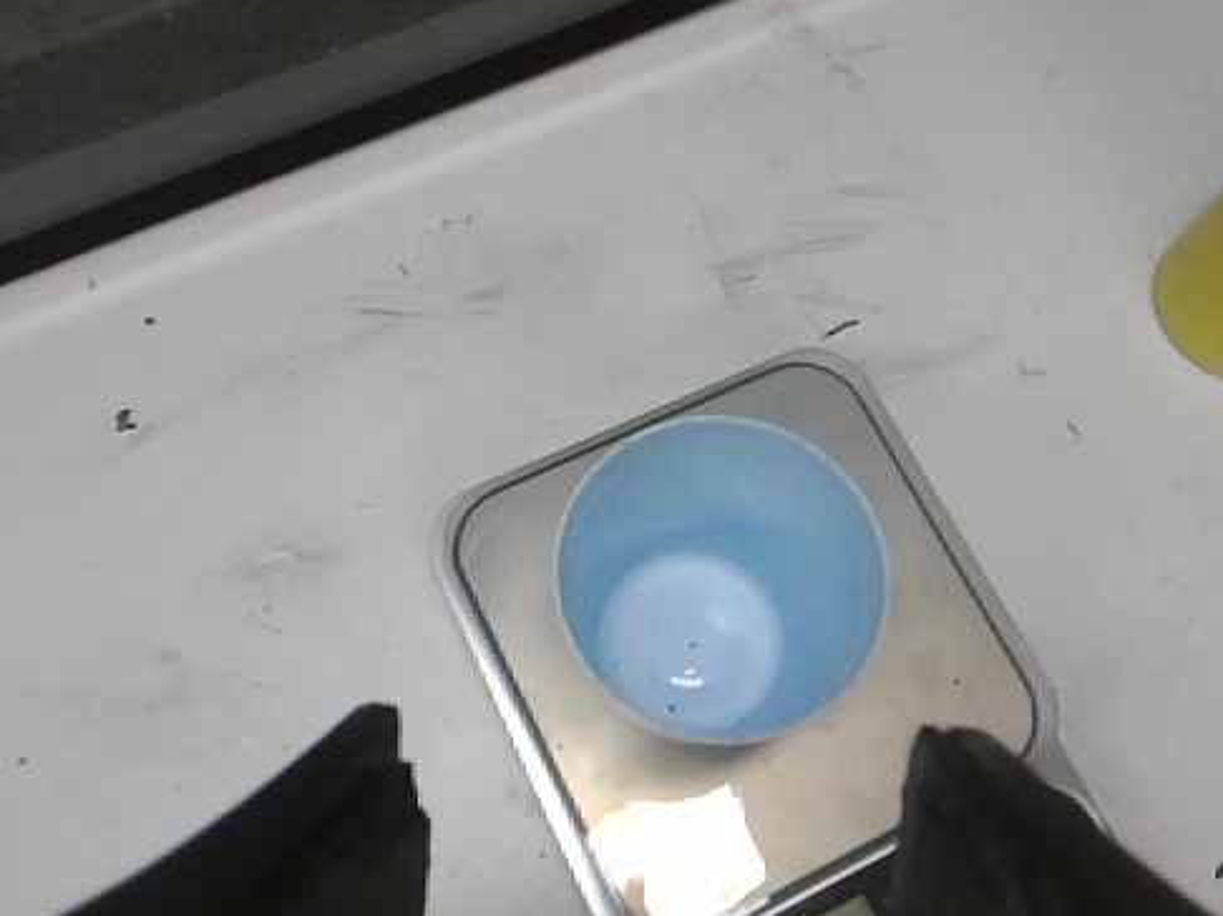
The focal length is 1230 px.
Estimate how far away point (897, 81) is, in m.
0.462
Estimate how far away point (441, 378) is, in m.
0.407
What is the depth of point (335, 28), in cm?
36.5
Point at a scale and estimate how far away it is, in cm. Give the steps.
Position in the image: (731, 866)
Edges: (558, 838), (1012, 631)
Size in pixels = √((1012 - 558)² + (838 - 631)²) = 499 px
Actual size ≈ 14.2 cm
Distance = focal length · actual size / size in pixels = 1230 · 14.2 / 499 = 35.0 cm
